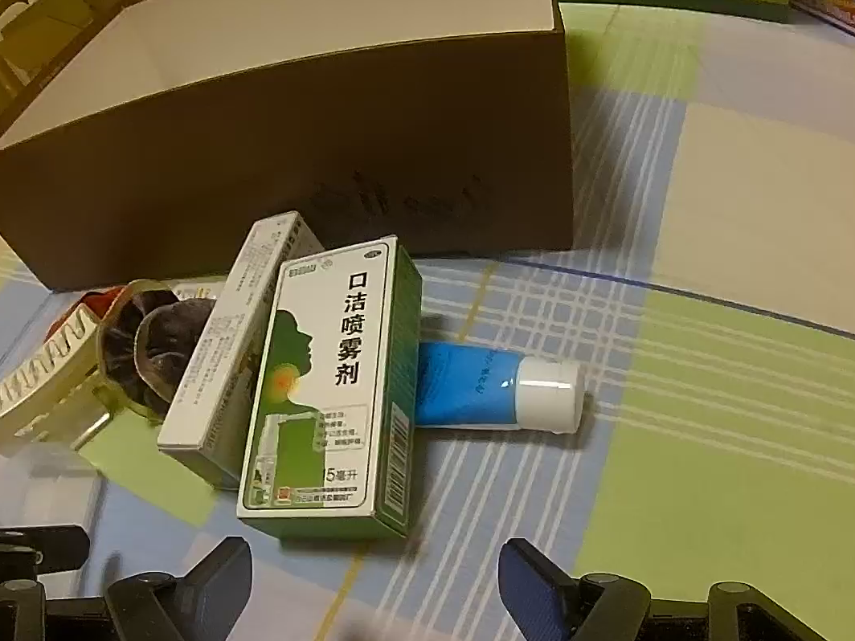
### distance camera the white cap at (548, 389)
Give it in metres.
0.212 m

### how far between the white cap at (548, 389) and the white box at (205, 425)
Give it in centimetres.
12.9 cm

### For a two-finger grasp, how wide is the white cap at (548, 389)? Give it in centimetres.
2.5 cm

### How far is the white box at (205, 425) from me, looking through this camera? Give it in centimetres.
22.4 cm

